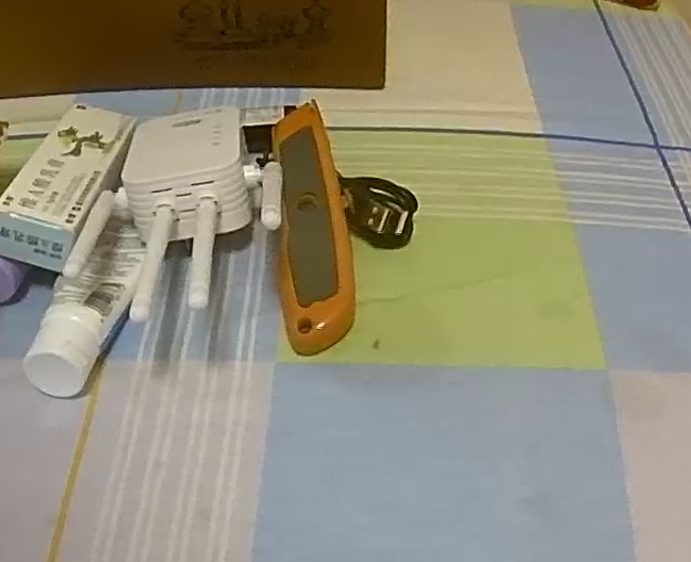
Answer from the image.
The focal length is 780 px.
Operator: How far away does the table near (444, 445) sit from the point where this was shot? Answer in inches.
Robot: 12.3
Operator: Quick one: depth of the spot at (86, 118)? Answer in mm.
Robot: 419
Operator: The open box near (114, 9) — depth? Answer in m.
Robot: 0.445
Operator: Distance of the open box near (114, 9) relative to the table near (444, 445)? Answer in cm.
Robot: 31.6
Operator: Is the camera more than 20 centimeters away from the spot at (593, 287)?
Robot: yes
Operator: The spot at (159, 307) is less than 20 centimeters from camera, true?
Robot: no
